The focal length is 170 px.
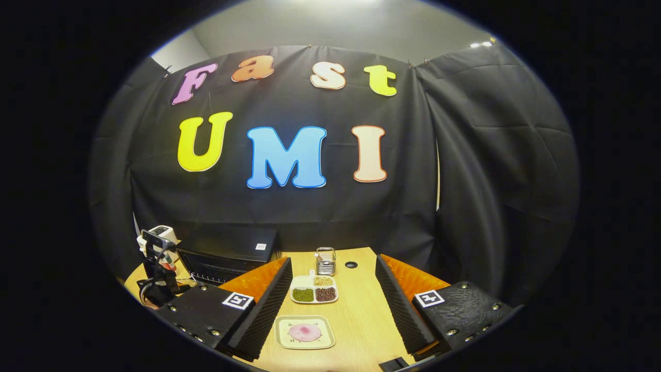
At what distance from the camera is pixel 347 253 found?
0.70 meters

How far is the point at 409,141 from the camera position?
0.65 metres

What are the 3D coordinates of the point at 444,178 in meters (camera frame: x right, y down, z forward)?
(0.516, -0.059, 0.625)

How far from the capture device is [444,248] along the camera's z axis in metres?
0.61

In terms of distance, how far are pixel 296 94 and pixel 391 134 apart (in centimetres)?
44.5

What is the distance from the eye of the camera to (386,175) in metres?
0.67

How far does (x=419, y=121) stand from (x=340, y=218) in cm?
62.6

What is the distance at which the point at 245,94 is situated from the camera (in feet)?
1.71

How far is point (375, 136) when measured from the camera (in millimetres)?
638

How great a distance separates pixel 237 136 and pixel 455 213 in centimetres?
98.9

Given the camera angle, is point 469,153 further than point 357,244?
No

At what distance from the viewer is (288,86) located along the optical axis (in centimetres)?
54.7

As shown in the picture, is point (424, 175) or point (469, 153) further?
point (424, 175)

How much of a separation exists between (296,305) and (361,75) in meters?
1.05

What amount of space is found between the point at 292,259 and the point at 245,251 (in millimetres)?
296

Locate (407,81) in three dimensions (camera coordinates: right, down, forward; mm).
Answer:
(392, -631, 605)

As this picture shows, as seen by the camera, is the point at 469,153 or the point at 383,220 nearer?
the point at 469,153

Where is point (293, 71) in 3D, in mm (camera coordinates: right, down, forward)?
(-171, -599, 535)

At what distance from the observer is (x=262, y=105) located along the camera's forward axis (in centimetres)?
54.7

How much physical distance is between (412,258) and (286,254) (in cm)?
62.9

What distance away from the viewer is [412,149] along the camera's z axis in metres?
0.66
